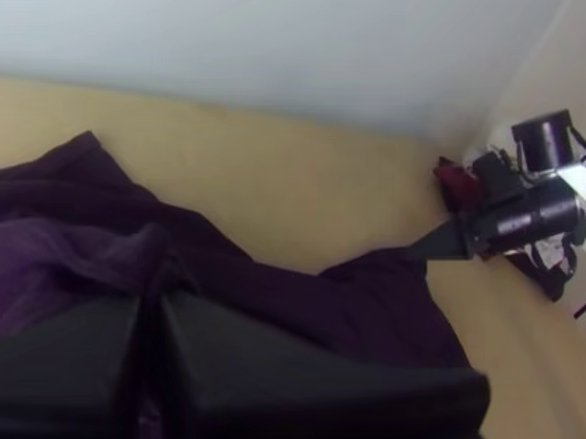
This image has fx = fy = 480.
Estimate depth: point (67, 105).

17.2 in

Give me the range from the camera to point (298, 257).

18.6 in

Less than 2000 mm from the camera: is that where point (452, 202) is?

Yes

